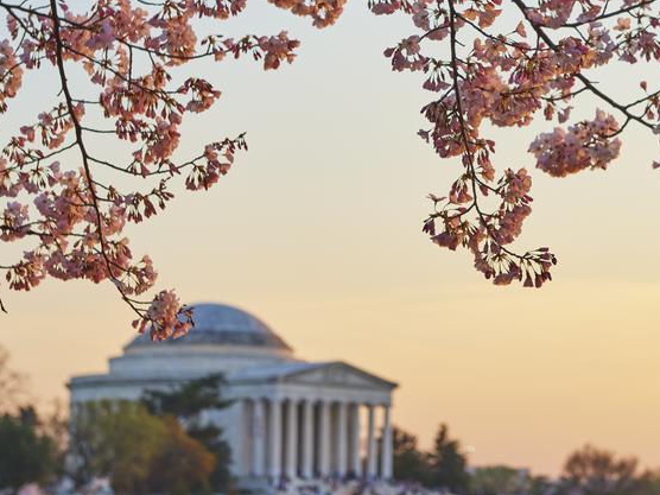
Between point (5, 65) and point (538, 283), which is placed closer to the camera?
point (538, 283)

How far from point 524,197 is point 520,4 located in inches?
56.0

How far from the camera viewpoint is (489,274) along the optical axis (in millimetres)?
13534

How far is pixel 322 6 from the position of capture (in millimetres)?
14217

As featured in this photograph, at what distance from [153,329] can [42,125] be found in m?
2.64

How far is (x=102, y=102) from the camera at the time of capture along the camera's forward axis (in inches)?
630

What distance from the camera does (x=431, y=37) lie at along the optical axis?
13606 mm

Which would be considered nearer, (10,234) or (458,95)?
(458,95)

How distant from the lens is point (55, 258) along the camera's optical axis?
1659 cm

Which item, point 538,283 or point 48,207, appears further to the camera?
point 48,207

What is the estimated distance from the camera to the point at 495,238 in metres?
13.7

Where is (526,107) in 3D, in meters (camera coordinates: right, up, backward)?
(1.36, 0.97, -13.79)

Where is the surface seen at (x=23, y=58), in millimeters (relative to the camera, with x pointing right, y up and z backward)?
(-2503, 1543, -16483)

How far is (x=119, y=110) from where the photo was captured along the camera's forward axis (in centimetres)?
1598

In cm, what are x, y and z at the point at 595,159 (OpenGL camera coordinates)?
(174, 57, -1305)

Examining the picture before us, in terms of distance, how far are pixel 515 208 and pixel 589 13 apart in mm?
1428

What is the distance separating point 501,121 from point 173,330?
3.59 metres

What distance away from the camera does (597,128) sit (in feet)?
43.3

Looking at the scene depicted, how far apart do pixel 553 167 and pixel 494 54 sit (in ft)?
4.06

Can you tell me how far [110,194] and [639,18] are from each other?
15.9ft

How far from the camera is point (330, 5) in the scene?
14.3m
